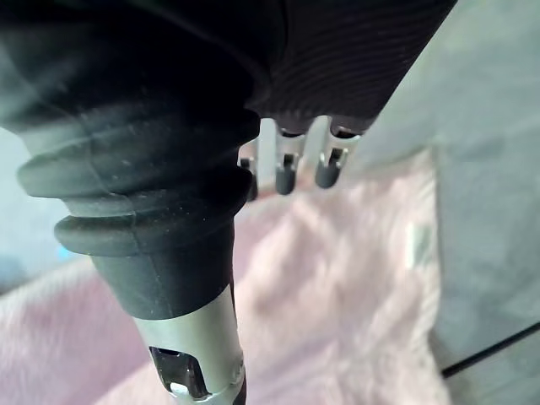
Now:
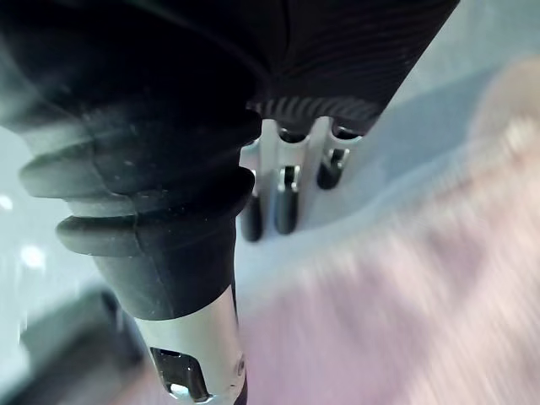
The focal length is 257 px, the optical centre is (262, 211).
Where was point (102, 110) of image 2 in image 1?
on the gripper
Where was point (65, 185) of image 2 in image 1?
on the gripper
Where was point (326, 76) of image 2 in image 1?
on the gripper
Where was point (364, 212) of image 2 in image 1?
hidden
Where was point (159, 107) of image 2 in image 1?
on the gripper
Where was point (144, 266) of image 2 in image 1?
on the gripper
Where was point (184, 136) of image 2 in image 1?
on the gripper
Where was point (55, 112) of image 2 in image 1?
on the gripper
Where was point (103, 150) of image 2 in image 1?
on the gripper
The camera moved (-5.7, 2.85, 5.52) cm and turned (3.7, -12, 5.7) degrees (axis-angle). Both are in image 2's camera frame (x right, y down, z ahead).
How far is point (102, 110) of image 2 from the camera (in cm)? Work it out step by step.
Match in image 1: it moves with the camera, so can't triangulate
Depth by eye ≈ 3.9 cm
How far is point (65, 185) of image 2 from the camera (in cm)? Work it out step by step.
Match in image 1: it moves with the camera, so can't triangulate
Depth by eye ≈ 4.8 cm
